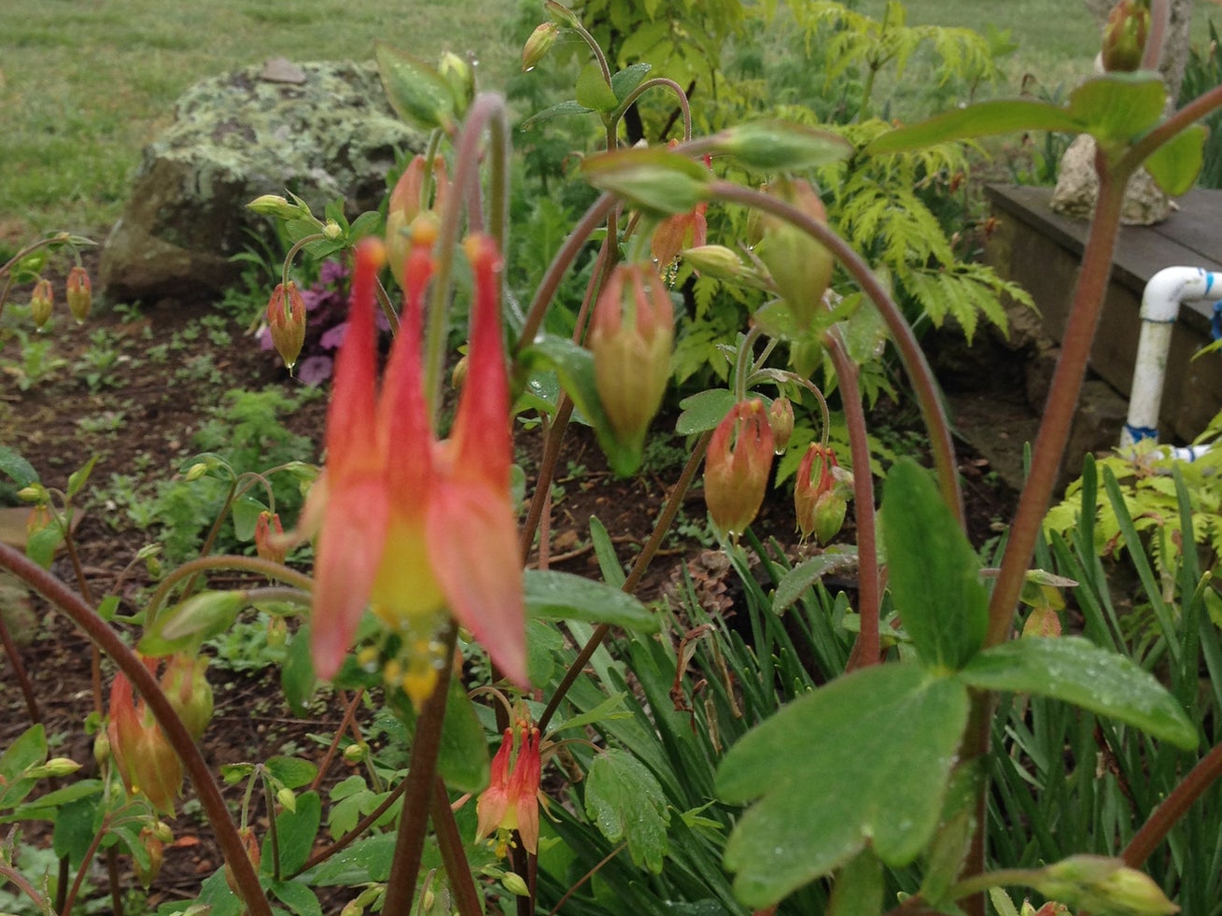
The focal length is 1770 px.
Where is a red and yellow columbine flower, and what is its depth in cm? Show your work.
Position in the image: (416, 483)
Edge pixels: (416, 238), (416, 698)
Size in pixels = 698 - 238 = 460 px
Real size ≈ 4.0 cm
Distance from the camera = focal length × real size / size in pixels = 1770 × 4.0 / 460 = 15.4 cm
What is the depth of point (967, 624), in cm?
16.2
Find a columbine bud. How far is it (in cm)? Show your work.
Position in the image: (633, 347)
Edge pixels: (629, 444), (634, 263)
Size in pixels = √((634 - 629)² + (444 - 263)²) = 181 px
Real size ≈ 1.7 cm
Distance from the camera = focal length × real size / size in pixels = 1770 × 1.7 / 181 = 16.6 cm
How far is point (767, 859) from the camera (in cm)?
15.2
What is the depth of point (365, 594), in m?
0.148
